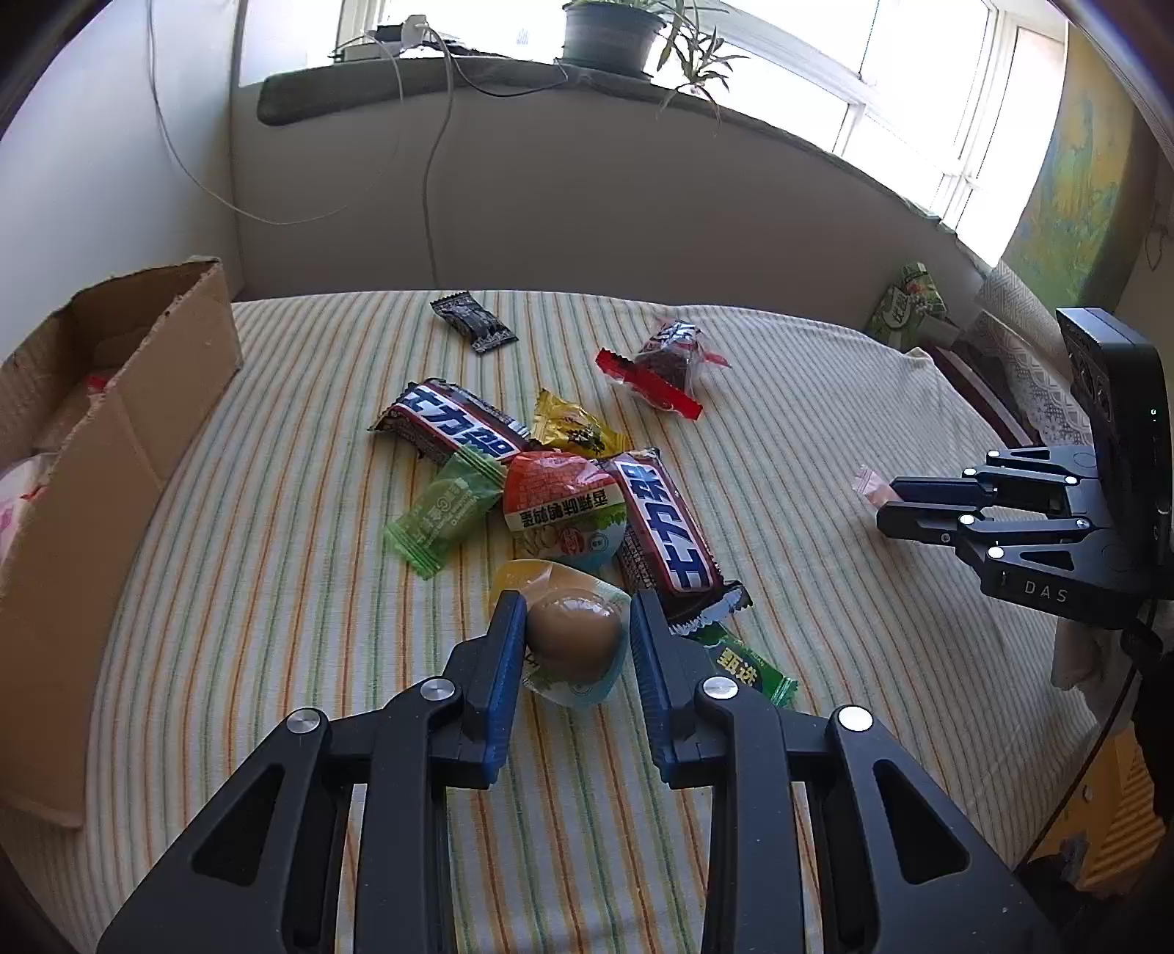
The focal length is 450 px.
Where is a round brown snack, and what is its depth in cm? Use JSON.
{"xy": [572, 630], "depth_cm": 10.7}
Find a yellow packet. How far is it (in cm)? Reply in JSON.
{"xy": [564, 425], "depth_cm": 18.0}
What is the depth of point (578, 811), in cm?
10.1
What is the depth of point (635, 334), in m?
0.273
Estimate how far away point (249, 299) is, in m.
0.515
